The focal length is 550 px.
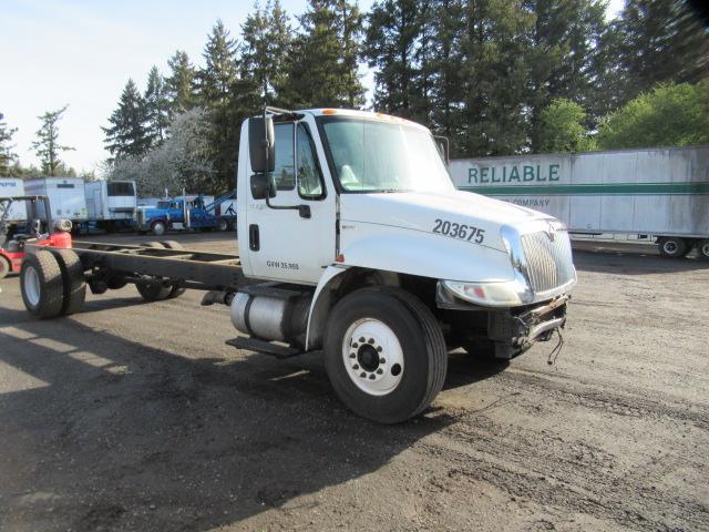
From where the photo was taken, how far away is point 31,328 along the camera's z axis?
8.35 meters

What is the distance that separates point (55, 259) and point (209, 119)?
46535mm

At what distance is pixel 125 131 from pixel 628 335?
81.1m

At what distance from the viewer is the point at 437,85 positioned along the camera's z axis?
127 ft

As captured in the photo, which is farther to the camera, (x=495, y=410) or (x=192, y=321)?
(x=192, y=321)

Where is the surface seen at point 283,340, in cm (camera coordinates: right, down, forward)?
(-71, 74, 546)

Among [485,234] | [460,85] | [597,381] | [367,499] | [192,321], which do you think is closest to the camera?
[367,499]

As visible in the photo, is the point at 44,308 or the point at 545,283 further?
the point at 44,308

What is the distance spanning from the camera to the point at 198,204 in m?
34.9

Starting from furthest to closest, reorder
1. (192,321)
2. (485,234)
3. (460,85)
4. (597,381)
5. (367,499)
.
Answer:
(460,85) > (192,321) > (597,381) > (485,234) > (367,499)

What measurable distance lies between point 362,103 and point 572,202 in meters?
25.1

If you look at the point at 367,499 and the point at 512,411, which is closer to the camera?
the point at 367,499

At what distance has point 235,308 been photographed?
18.9 ft

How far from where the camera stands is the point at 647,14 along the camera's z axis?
4.41 m

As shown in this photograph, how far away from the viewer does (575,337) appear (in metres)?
7.63

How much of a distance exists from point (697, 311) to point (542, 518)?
26.4 feet

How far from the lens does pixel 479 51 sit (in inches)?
1411

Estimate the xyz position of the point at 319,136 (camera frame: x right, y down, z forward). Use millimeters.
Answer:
(-323, -1195, 5102)

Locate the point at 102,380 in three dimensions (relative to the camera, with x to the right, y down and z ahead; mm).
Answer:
(-2678, 1218, 5855)

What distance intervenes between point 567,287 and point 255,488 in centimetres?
312

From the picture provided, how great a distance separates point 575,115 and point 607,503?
38392 mm

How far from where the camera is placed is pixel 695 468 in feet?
12.8

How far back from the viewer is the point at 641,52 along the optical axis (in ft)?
16.3
